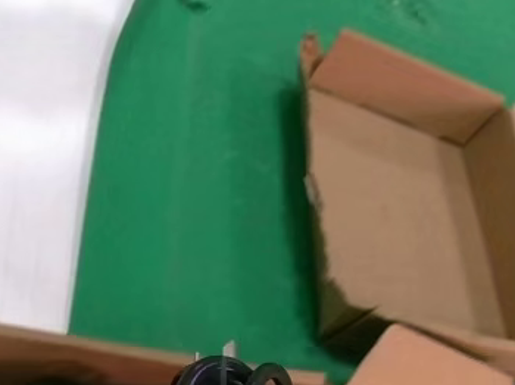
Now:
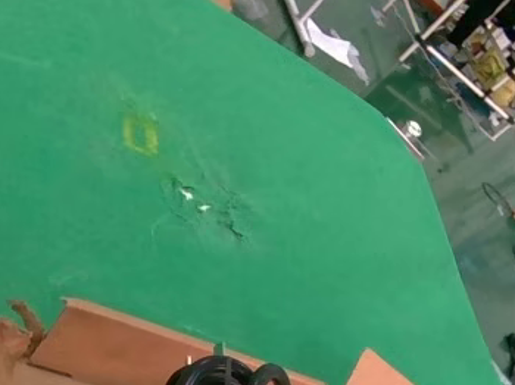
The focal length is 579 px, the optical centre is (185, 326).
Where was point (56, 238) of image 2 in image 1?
[306, 17]
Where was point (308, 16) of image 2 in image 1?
out of view
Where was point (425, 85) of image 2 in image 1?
out of view
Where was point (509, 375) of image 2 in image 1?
out of view
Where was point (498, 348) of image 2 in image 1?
out of view
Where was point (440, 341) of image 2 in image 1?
out of view
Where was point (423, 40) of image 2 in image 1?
out of view
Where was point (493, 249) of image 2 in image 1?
out of view
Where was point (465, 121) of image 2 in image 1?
out of view
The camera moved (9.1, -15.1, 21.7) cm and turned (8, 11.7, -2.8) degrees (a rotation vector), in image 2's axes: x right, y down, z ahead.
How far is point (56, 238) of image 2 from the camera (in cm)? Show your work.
Match in image 1: (306, 17)
Lens distortion: small
With the camera's turn undone = (306, 17) rotated by (-8, -11.7, 2.8) degrees = (194, 123)
Disparity in x = 194 - 56 = 138 px
Pixels from centre = 194 - 185 = 9 px
Depth = (focal length * move right - pixels from centre * move ahead) / disparity = (579 * 9.1 - 9 * 21.7) / 138 = (5268.9 - 195.3) / 138 = 5073.6 / 138 = 36.8 cm
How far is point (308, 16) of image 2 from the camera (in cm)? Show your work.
Match in image 1: out of view, so can't triangulate
Depth ≈ 335.6 cm
